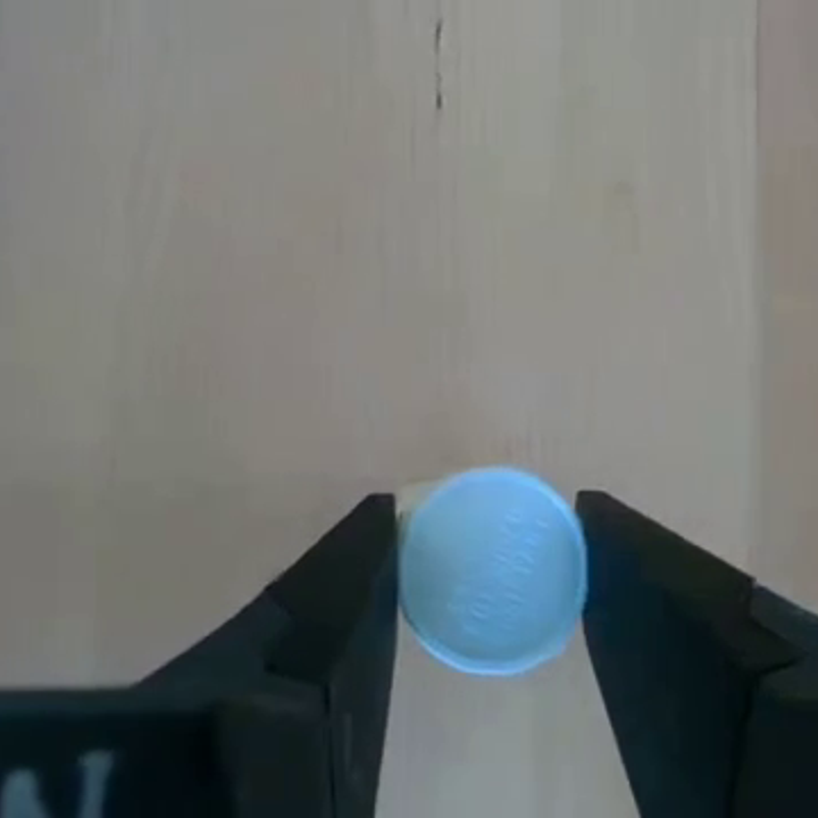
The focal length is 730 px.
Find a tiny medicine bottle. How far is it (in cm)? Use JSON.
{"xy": [494, 566], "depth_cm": 9.2}
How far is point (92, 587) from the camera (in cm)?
15.1
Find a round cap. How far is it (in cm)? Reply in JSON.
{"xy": [412, 578], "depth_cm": 9.2}
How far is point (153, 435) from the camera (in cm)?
15.4
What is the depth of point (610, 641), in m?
0.094
